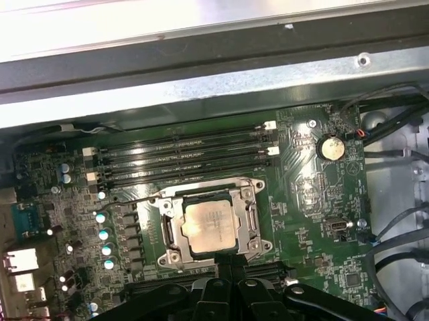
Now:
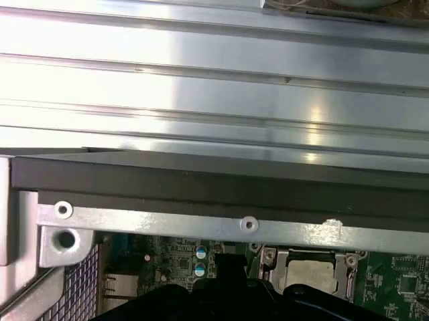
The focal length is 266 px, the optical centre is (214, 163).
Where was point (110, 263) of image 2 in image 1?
[13, 243]
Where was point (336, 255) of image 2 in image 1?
[230, 191]
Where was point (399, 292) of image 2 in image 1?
[306, 215]
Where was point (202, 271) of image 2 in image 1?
[106, 234]
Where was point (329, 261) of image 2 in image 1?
[224, 199]
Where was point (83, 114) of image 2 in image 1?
out of view
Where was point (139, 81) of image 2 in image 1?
hidden
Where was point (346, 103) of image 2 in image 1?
hidden
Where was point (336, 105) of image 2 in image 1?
hidden
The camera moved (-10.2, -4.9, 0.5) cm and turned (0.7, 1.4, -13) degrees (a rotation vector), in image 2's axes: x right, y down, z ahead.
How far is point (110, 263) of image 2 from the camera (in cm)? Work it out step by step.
Match in image 1: (13, 243)
Lens distortion: small
Without the rotation = (13, 243) rotated by (-0.7, -1.4, 13) degrees = (-12, 199)
Disparity in x = -12 − 110 = -122 px
Pixels from centre = -12 − 214 = -226 px
Depth = (focal length × move right − pixels from centre × move ahead) ÷ disparity = (266 × (-10.2) − (-226) × 0.5) ÷ (-122) = (-2713.2 − (-113)) ÷ (-122) = -2600.2 ÷ (-122) = 21.3 cm
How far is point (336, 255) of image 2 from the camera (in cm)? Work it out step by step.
Match in image 1: (230, 191)
Lens distortion: small
Without the rotation = (230, 191) rotated by (-0.7, -1.4, 13) degrees = (216, 196)
Disparity in x = 216 − 336 = -120 px
Pixels from centre = 216 − 214 = 2 px
Depth = (focal length × move right − pixels from centre × move ahead) ÷ disparity = (266 × (-10.2) − 2 × 0.5) ÷ (-120) = (-2713.2 − 1) ÷ (-120) = -2714.2 ÷ (-120) = 22.6 cm
